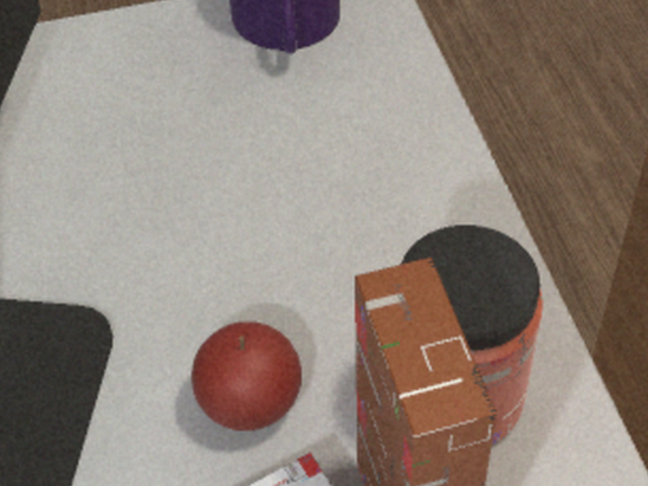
What's the spatial distance between the box at column 419, row 427 and point column 264, row 15? Round it.
Roughly 0.48 m.
How far away does point column 5, row 49 sit from the point where this was shot? Round it.
Roughly 0.77 m.
i need the depth for the box at column 419, row 427
Round it.
Roughly 0.52 m.
Say the depth of point column 39, row 47. Round it.
Roughly 0.95 m.
